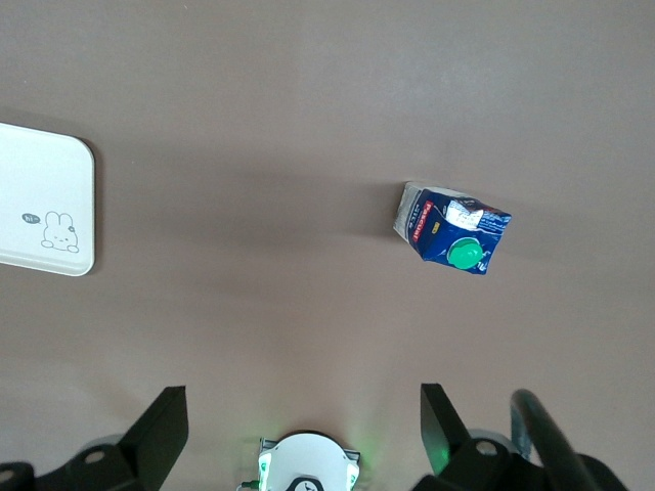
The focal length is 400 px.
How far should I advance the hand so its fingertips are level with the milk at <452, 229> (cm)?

22 cm

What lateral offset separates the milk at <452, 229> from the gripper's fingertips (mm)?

131 mm right

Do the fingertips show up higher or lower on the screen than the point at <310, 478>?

higher

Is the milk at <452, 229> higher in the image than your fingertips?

yes

